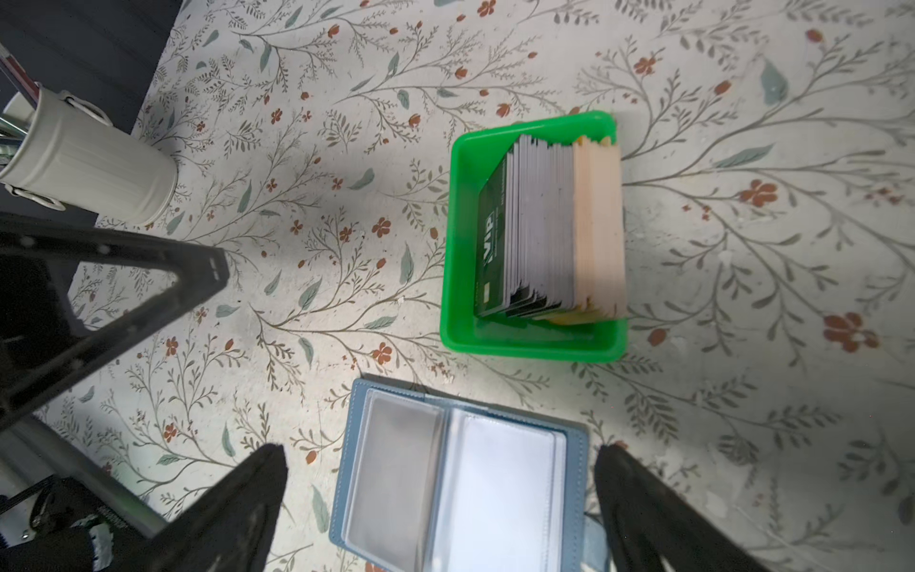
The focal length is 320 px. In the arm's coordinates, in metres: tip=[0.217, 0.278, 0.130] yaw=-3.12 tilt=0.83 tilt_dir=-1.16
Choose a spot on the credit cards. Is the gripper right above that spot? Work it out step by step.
Credit cards: at (540, 228)
Spot straight below the gripper: (508, 420)
Offset right in the picture: about 0.031 m
Offset up in the picture: about 0.094 m
Picture right, in the arm's axes = (cos(yaw), sin(yaw)) = (cos(-3.12), sin(-3.12)) = (-1.000, -0.022)
Picture up, in the arm's axes = (-sin(yaw), cos(yaw)) = (0.022, -1.000)
Move = offset right * picture right + offset up * picture up = 0.031 * (-1.000, -0.022) + 0.094 * (0.022, -1.000) = (-0.029, -0.095) m
New position = tip + move = (0.217, 0.278) + (-0.029, -0.095) = (0.188, 0.183) m
Distance to move = sqrt((-0.029)^2 + (-0.095)^2) = 0.099 m
Lined up (within 0.02 m)? 0.099 >= 0.02, so no
